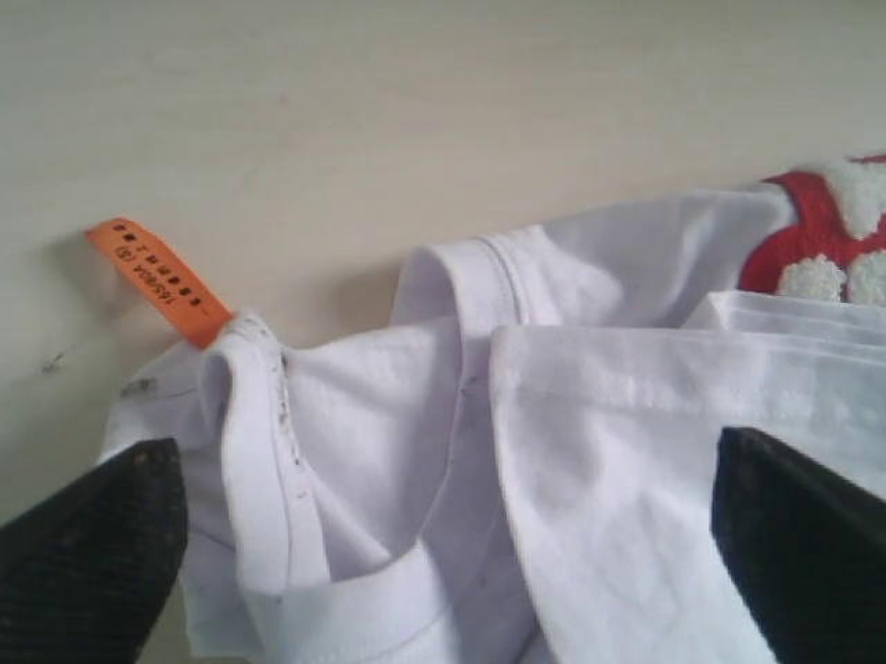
In this photo, the way the ribbed collar at [348, 609] must go, left or right, to reach the small orange tag at [159, 281] is left.
In this shot, the vertical image direction of the small orange tag at [159, 281] with respect to the ribbed collar at [348, 609] is up.
